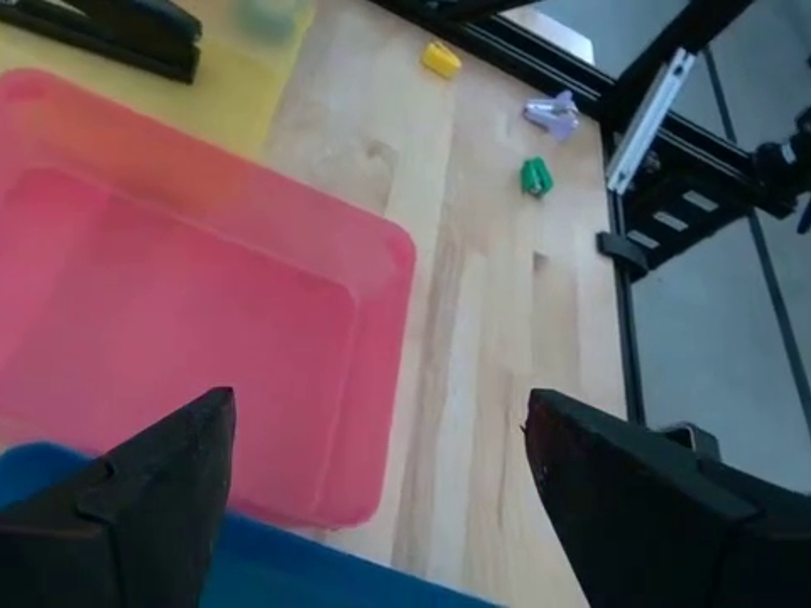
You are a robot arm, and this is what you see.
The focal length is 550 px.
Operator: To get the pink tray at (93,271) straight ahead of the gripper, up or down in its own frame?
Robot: down
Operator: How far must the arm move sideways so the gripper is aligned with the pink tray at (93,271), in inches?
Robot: 5.9 to the left
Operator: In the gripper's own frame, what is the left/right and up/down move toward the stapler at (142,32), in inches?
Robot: 5.7 to the left, 4.3 up
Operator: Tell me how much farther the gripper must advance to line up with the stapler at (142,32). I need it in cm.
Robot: 34.3
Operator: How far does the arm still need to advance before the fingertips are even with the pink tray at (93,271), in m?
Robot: 0.221
